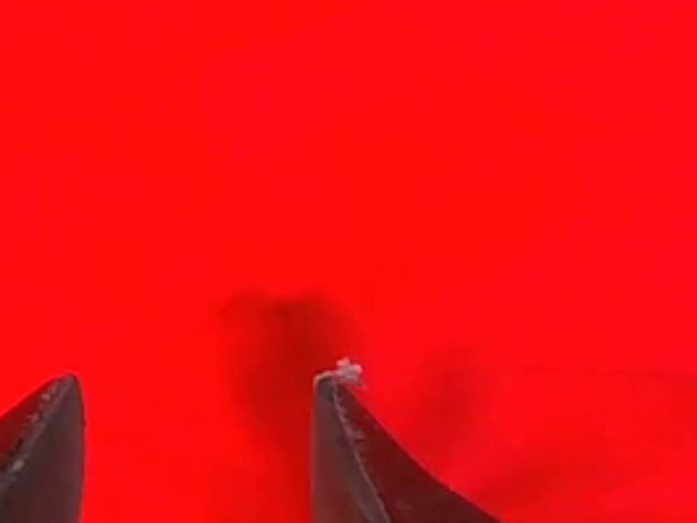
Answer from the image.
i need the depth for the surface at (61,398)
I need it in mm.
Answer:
Approximately 133 mm.
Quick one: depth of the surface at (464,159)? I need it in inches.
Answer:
Approximately 8.7 in.
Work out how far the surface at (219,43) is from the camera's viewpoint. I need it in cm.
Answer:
Approximately 20.2 cm.
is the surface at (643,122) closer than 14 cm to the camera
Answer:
No.
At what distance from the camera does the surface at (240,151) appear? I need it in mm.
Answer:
Approximately 208 mm.
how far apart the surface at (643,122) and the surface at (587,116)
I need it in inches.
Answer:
Approximately 0.5 in.
